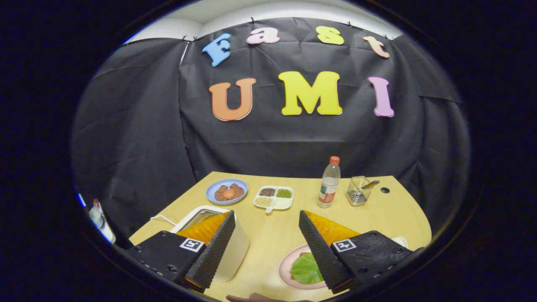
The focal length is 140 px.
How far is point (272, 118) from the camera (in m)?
0.755
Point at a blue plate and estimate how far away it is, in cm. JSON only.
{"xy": [228, 181], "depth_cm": 66.5}
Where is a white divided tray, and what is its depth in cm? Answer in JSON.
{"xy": [282, 202], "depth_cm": 50.5}
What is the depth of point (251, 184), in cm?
67.3
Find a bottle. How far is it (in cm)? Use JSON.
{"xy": [332, 174], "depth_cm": 40.5}
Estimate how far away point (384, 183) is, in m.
0.505
